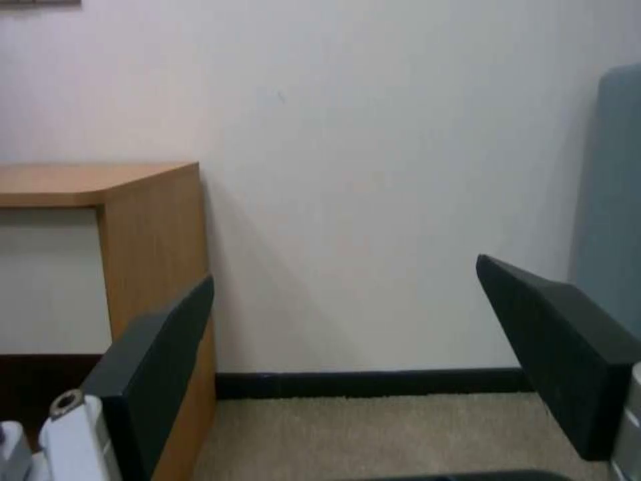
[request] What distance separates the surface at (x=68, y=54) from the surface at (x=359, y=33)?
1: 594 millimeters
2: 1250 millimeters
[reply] 1
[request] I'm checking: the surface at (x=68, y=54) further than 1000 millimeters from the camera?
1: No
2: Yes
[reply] 1
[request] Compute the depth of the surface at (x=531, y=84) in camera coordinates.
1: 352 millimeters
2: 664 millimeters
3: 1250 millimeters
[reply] 2
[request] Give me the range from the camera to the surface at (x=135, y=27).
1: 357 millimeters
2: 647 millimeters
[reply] 2
